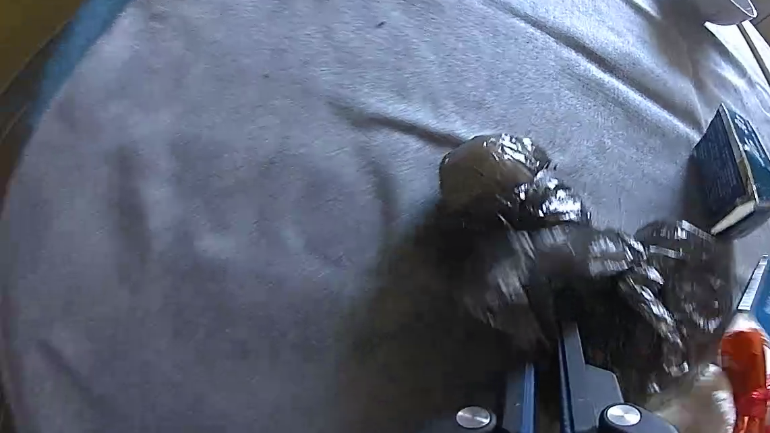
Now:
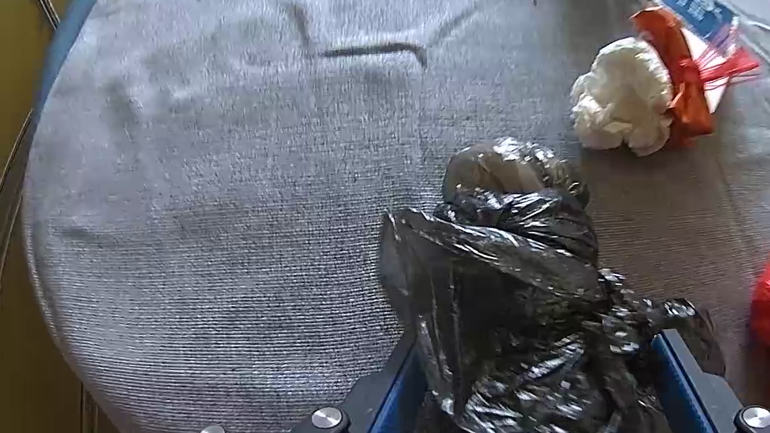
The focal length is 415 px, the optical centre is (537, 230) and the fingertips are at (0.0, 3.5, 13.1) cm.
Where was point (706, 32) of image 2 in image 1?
out of view
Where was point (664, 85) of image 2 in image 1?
[729, 426]
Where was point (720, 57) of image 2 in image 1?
out of view
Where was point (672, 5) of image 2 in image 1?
[761, 314]
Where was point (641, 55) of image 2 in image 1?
[718, 393]
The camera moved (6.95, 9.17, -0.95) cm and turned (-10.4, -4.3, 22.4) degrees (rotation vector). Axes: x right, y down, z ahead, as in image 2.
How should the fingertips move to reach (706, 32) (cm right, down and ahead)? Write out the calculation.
In image 1: out of view, so can't triangulate
Depth ≈ 19.3 cm
Right of the camera ≈ 9.2 cm
Down from the camera ≈ -10.7 cm
Offset = (right, down, depth) − fingertips = (9.2, -10.7, 19.3) − (0.0, 3.5, 13.1) = (9.2, -14.2, 6.2) cm
Is that point where the fingertips would close? no
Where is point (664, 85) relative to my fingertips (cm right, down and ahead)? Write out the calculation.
In image 1: (729, 426)
Lens distortion: too large to triangulate
Depth ≈ 16.9 cm
Right of the camera ≈ 5.6 cm
Down from the camera ≈ -6.4 cm
Offset = (right, down, depth) − fingertips = (5.6, -6.4, 16.9) − (0.0, 3.5, 13.1) = (5.6, -9.9, 3.8) cm
Is that point where the fingertips would close? no
